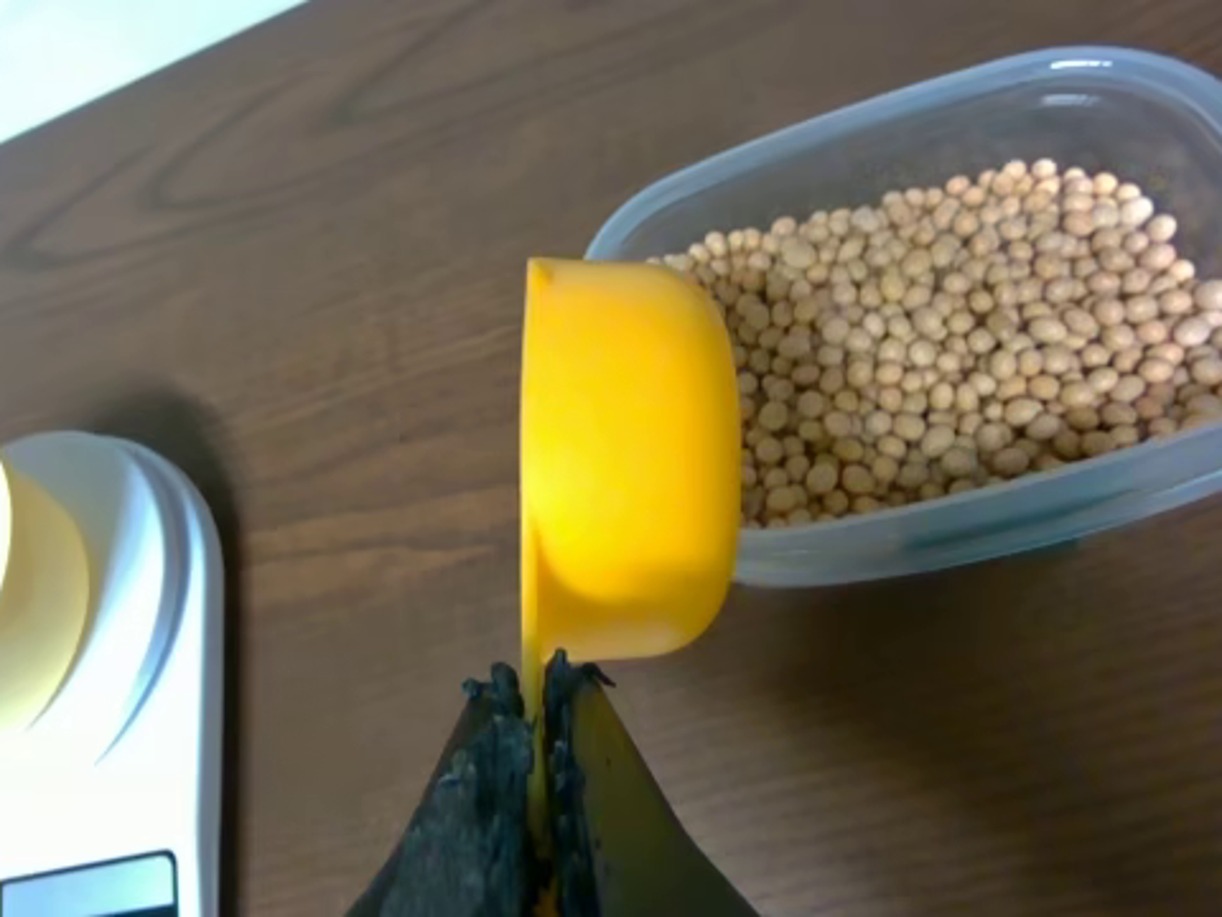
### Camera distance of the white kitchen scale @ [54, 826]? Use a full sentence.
The camera is separated from the white kitchen scale @ [54, 826] by 26.3 cm.

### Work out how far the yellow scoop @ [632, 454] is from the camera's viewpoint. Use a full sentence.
The yellow scoop @ [632, 454] sits 10.7 cm from the camera.

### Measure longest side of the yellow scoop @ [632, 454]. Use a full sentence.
End to end, the yellow scoop @ [632, 454] spans about 5.6 cm.

